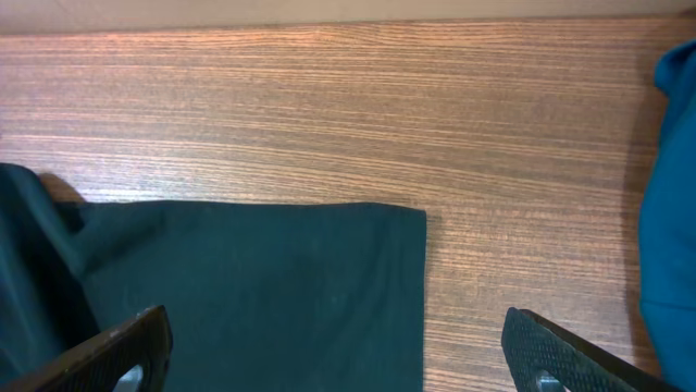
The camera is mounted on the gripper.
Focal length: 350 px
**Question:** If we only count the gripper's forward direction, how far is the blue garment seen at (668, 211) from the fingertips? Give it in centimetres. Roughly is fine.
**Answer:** Approximately 11 centimetres.

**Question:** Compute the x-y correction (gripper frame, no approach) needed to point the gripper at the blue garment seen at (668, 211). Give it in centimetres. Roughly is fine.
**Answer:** Go 18 centimetres to the right and 2 centimetres down.

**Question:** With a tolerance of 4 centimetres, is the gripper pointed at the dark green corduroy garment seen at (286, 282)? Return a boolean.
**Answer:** False

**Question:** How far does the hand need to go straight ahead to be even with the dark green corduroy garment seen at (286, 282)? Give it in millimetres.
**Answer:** Roughly 109 millimetres.

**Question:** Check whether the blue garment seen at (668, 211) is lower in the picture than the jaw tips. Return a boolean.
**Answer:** False.

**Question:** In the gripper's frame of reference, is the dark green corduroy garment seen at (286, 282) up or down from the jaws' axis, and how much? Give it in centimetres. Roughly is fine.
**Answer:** The gripper should go 7 centimetres down.

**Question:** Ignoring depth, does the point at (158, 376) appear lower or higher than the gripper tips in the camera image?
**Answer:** The point at (158, 376) is lower in the camera image.

